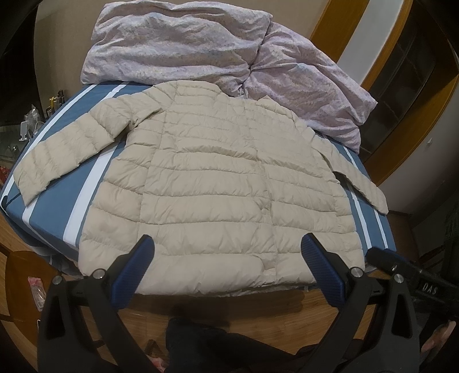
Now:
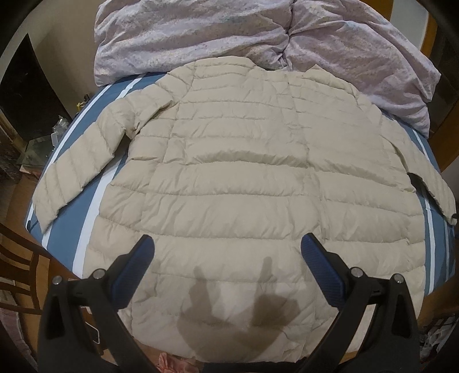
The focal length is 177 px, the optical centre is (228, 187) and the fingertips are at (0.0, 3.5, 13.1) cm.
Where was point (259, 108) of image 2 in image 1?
[224, 123]
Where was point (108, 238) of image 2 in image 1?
[116, 198]
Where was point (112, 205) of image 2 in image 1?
[121, 173]
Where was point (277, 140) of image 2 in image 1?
[237, 144]
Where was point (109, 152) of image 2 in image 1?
[110, 137]
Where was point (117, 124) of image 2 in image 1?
[121, 116]
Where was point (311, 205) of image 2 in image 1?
[260, 179]
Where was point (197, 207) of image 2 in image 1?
[188, 177]
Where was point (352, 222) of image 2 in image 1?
[288, 193]
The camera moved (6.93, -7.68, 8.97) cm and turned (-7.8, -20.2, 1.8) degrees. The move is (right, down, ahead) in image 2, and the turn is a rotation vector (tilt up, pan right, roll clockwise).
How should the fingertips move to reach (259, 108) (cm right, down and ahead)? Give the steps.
In image 1: (224, 123)
Lens distortion: too large to triangulate
Estimated depth ≈ 27.0 cm
Right of the camera ≈ 5.2 cm
Down from the camera ≈ -13.2 cm
Offset = (right, down, depth) − fingertips = (5.2, -13.2, 27.0) − (0.0, 3.5, 13.1) = (5.2, -16.7, 13.9) cm
If I closed now, would that point be between the fingertips? no
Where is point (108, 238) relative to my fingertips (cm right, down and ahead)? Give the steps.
In image 1: (116, 198)
Lens distortion: too large to triangulate
Estimated depth ≈ 17.5 cm
Right of the camera ≈ -14.8 cm
Down from the camera ≈ 6.3 cm
Offset = (right, down, depth) − fingertips = (-14.8, 6.3, 17.5) − (0.0, 3.5, 13.1) = (-14.8, 2.8, 4.4) cm
If I closed now, would that point be between the fingertips? no
